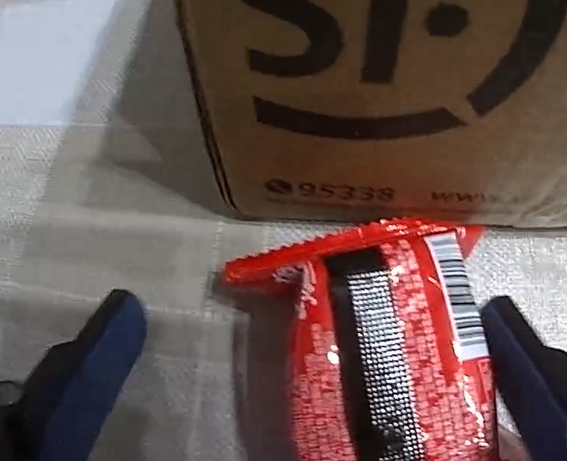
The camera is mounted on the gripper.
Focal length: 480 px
depth order the spot at pixel 76,65 vs the spot at pixel 331,267 - farther = The spot at pixel 76,65.
depth of the spot at pixel 180,116 = 6.9 in.
Euclidean the spot at pixel 112,319–the spot at pixel 147,400 = 1.5 in.
